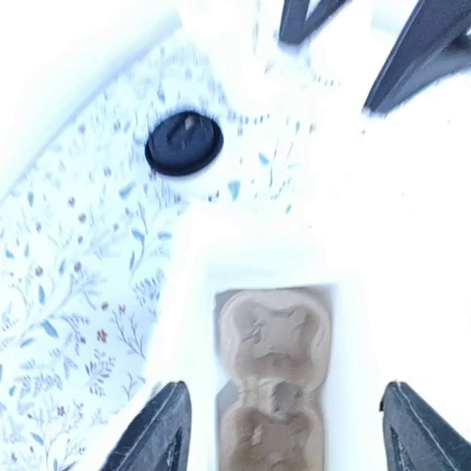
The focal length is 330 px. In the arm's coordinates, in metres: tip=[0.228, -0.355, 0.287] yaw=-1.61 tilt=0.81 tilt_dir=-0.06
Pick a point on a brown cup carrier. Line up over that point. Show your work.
Brown cup carrier: at (274, 331)
Spot straight below the gripper: (283, 366)
Error right in the image ≈ -0.010 m
Error up in the image ≈ 0.042 m
Image right, in the arm's axes = (cos(yaw), sin(yaw)) = (cos(-1.61), sin(-1.61)) = (-0.039, -0.999)
Image up, in the arm's axes = (-sin(yaw), cos(yaw)) = (0.999, -0.039)
Move = error right × image right + error up × image up = -0.010 × (-0.039, -0.999) + 0.042 × (0.999, -0.039) = (0.042, 0.008) m
New position = tip + move = (0.228, -0.355) + (0.042, 0.008) = (0.270, -0.347) m
Length of the move = √(0.042² + 0.008²) = 0.043 m
Already lined up (within 0.02 m)? 0.043 ≥ 0.02, so no
